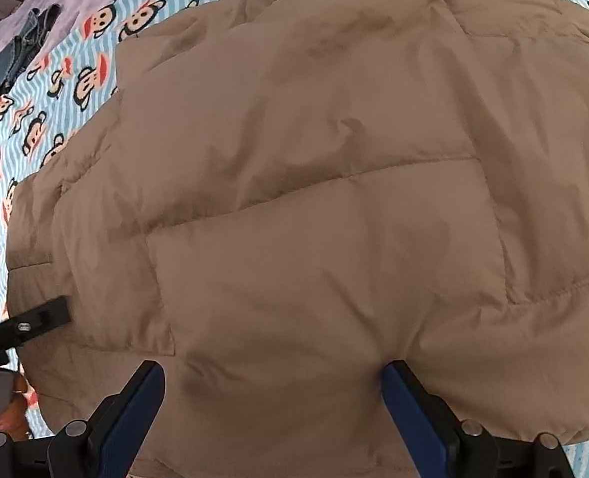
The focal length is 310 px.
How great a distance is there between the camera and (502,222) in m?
0.101

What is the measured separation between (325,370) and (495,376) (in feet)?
0.252

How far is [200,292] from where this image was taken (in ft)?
0.405

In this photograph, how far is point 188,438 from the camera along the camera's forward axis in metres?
0.126

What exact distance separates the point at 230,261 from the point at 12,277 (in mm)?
244

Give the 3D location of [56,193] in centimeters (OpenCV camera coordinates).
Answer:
(-17.8, -4.2, 18.2)

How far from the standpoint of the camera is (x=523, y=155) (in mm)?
94

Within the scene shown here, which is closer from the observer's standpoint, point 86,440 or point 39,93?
point 86,440

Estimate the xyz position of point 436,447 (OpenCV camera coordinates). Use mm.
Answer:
(39, 53, 61)

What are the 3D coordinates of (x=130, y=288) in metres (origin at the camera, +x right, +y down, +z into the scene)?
(-0.082, 0.023, 0.137)

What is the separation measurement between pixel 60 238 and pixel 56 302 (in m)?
0.043

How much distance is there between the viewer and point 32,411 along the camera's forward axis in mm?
242

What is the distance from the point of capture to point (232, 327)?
0.388 ft

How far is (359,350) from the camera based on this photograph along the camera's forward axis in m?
0.110

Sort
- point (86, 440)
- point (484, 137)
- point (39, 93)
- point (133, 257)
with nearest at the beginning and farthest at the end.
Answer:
point (86, 440)
point (484, 137)
point (133, 257)
point (39, 93)

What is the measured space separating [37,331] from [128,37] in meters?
0.271

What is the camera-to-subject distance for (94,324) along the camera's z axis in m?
0.149

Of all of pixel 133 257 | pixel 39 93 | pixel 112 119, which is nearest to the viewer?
pixel 133 257

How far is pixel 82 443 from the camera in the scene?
2.05 inches

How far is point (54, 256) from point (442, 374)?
0.244 m

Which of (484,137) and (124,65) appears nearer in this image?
(484,137)

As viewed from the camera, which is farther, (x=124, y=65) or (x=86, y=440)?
(x=124, y=65)

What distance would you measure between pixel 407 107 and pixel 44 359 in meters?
0.286
